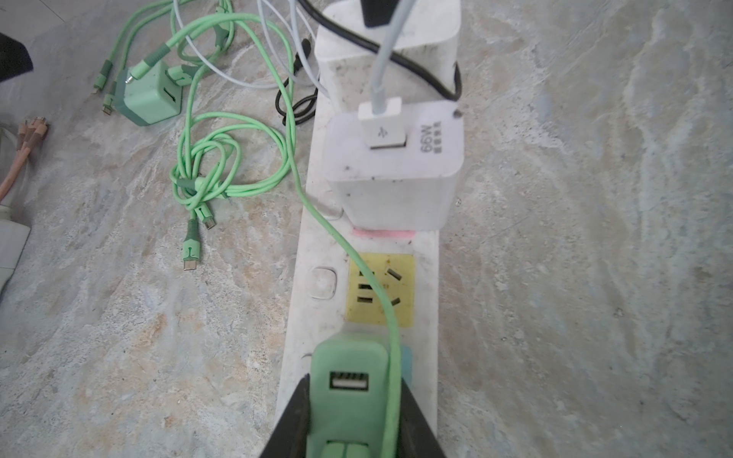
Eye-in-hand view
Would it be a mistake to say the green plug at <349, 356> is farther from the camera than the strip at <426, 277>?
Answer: yes
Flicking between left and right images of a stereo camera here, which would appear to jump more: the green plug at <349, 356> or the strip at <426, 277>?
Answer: the green plug
